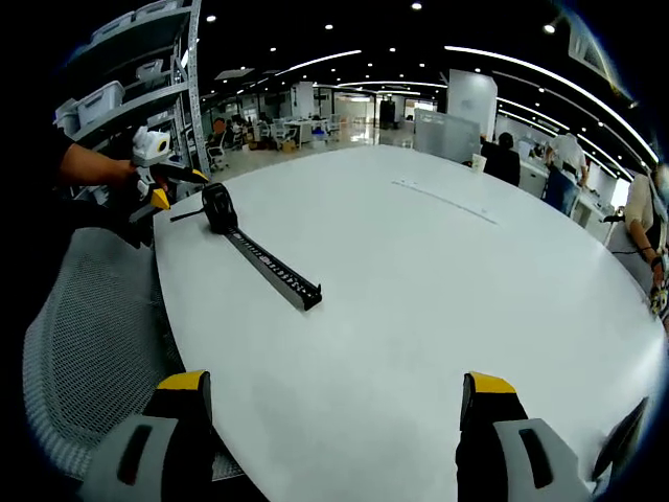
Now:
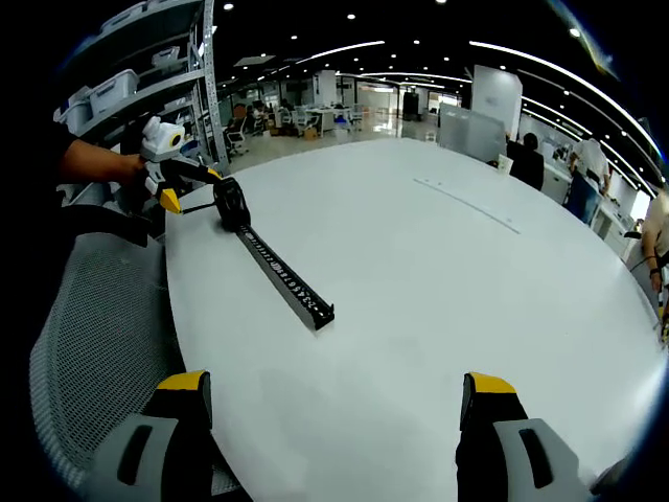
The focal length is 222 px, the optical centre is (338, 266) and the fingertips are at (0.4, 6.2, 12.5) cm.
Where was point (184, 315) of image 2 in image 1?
[178, 311]
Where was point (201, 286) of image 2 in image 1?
[193, 283]
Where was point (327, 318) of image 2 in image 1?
[315, 298]
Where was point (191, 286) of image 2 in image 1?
[183, 284]
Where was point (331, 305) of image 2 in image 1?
[318, 286]
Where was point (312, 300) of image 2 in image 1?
[300, 284]
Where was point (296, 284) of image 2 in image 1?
[284, 273]
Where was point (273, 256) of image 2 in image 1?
[261, 251]
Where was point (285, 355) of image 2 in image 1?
[277, 335]
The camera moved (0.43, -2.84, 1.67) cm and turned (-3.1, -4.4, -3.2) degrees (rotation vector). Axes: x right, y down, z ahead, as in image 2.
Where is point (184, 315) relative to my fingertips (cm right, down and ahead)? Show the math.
Same point in image 1: (178, 311)
Lens distortion: too large to triangulate
Depth ≈ 22.6 cm
Right of the camera ≈ -19.4 cm
Down from the camera ≈ 6.2 cm
Offset = (right, down, depth) - fingertips = (-19.4, 6.2, 22.6) - (0.4, 6.2, 12.5) = (-19.8, 0.0, 10.1) cm
Between the fingers? no
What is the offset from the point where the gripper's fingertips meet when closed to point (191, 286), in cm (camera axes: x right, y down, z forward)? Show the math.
Same point in image 1: (183, 284)
Lens distortion: too large to triangulate
Depth ≈ 26.1 cm
Right of the camera ≈ -20.5 cm
Down from the camera ≈ 2.8 cm
Offset = (right, down, depth) - fingertips = (-20.5, 2.8, 26.1) - (0.4, 6.2, 12.5) = (-20.9, -3.4, 13.6) cm
Between the fingers? no
